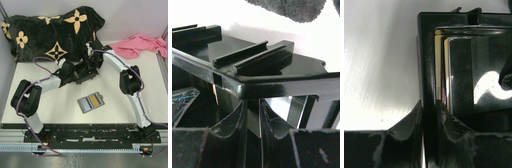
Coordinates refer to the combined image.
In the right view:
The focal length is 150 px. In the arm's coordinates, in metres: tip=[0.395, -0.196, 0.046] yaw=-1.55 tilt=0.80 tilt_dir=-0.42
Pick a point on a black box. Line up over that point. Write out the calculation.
Black box: pixel (425, 51)
Going straight down, the gripper lands at: (418, 94)
Offset right in the picture ~ -0.019 m (as if seen from straight overhead; perspective puts the point's pixel right of the landing spot)
Offset up in the picture ~ 0.048 m
Picture right, in the arm's axes = (cos(yaw), sin(yaw)) = (cos(-1.55), sin(-1.55)) = (0.021, -1.000)
Picture up, in the arm's axes = (-sin(yaw), cos(yaw)) = (1.000, 0.021)
Move = offset right * picture right + offset up * picture up = -0.019 * (0.021, -1.000) + 0.048 * (1.000, 0.021) = (0.048, 0.020) m
Goal = tip + move = (0.395, -0.196) + (0.048, 0.020) = (0.443, -0.176) m
Distance to move = sqrt(0.048**2 + 0.020**2) = 0.052 m
Lined up to begin with (within 0.02 m)? 0.052 >= 0.02, so no
